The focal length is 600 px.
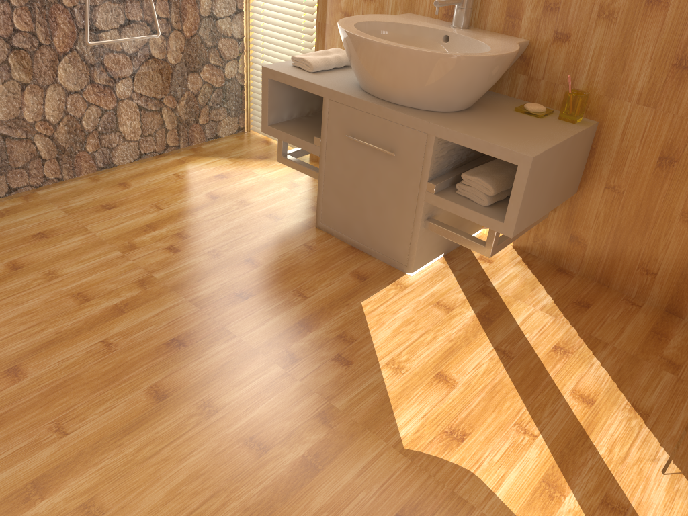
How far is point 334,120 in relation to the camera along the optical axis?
2.13m

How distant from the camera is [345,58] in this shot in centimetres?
234

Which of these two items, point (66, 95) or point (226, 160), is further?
point (226, 160)

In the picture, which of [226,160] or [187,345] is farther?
[226,160]

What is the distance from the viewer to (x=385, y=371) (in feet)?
5.65

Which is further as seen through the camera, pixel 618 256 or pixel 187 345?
pixel 618 256

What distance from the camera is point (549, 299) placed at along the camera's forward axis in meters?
2.10

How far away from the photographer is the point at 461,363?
177cm

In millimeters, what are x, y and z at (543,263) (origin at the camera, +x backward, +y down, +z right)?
(-2309, 22, 775)

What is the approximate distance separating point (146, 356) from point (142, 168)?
1321 millimetres

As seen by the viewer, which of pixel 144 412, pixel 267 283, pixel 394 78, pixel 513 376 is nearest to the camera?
pixel 144 412

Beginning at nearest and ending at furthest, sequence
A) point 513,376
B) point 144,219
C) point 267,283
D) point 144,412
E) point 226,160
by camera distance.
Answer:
point 144,412 < point 513,376 < point 267,283 < point 144,219 < point 226,160

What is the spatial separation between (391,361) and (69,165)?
66.2 inches

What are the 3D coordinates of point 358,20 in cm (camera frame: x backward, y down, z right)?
(-215, -86, 5)

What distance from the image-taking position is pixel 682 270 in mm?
2006

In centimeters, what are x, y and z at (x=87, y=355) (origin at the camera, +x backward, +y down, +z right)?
(-168, 28, -72)

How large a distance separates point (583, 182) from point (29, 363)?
1870 mm

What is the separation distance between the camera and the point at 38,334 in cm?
174

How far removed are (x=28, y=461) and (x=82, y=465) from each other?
0.12 metres

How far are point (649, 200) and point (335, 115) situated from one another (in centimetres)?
111

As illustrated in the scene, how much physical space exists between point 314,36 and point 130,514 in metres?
2.16

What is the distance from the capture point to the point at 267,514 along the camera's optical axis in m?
1.30

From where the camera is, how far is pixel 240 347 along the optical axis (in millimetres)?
1760
